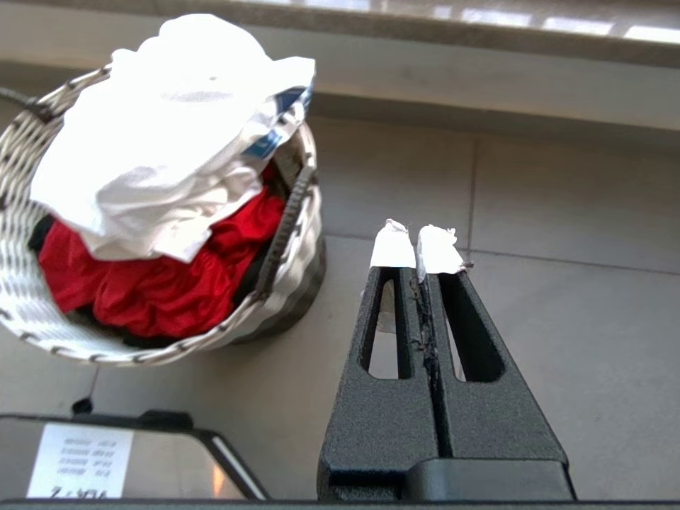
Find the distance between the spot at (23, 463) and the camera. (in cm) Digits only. 53.0
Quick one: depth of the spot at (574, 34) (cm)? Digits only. 60.7
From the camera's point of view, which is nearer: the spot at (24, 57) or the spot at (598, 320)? spot at (598, 320)
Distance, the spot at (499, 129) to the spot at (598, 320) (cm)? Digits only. 38.4
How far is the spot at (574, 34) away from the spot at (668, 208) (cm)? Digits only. 39.8
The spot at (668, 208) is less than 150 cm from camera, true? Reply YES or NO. YES
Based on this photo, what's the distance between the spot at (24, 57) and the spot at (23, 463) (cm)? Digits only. 76.5
